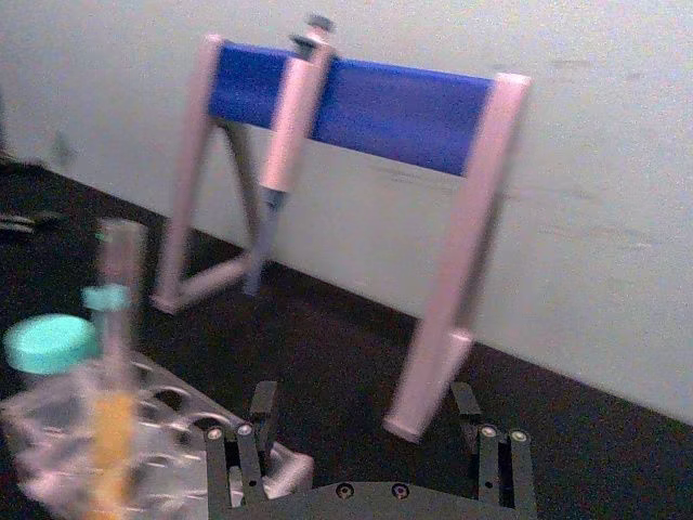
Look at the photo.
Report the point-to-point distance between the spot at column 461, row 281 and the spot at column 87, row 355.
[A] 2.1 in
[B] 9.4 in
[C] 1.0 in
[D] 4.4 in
[B] 9.4 in
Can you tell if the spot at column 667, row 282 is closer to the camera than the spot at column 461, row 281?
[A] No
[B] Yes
[A] No
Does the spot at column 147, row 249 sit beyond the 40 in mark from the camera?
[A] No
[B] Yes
[A] No
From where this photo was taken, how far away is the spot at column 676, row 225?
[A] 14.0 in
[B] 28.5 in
[A] 14.0 in
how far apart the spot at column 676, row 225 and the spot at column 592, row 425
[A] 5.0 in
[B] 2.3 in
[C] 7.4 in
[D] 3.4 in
[C] 7.4 in
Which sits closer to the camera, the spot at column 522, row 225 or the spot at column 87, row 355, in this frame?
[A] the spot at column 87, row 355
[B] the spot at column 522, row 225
[A] the spot at column 87, row 355
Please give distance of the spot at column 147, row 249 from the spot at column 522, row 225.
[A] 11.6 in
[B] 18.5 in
[B] 18.5 in
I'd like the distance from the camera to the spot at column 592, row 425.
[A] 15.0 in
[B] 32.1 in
[A] 15.0 in
